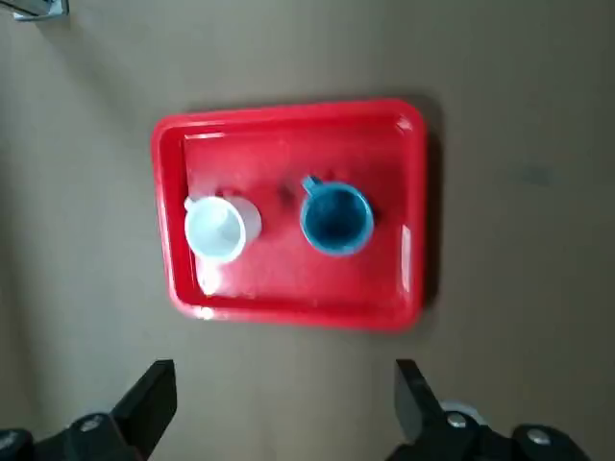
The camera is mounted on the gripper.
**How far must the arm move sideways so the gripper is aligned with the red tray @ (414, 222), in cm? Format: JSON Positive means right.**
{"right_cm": 12.5}

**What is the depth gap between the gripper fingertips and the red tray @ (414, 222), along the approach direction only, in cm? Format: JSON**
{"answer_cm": 26.4}

